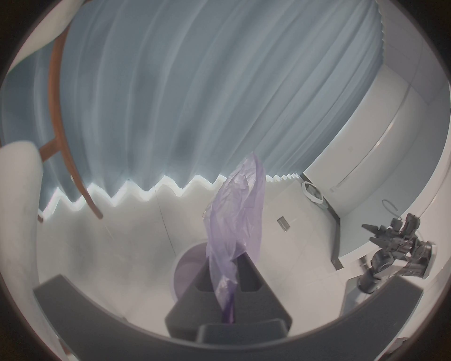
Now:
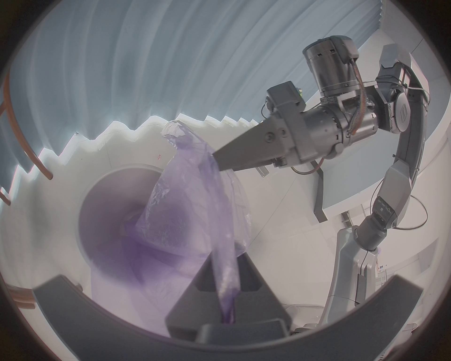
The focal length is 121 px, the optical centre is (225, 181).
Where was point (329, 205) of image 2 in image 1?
[346, 253]
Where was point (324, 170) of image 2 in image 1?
[341, 216]
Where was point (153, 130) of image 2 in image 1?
[196, 188]
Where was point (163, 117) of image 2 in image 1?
[205, 177]
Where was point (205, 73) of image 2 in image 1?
[243, 144]
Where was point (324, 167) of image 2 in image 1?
[340, 213]
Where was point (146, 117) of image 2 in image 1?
[192, 177]
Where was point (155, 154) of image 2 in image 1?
[200, 212]
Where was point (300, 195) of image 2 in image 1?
[318, 245]
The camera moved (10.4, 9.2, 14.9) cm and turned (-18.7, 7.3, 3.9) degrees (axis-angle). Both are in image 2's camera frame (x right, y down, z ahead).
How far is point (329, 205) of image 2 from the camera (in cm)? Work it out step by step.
Match in image 1: (346, 253)
Lens distortion: too large to triangulate
Depth by eye ≈ 85.9 cm
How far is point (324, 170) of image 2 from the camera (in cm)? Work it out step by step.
Match in image 1: (341, 216)
Lens distortion: too large to triangulate
Depth by eye ≈ 159.9 cm
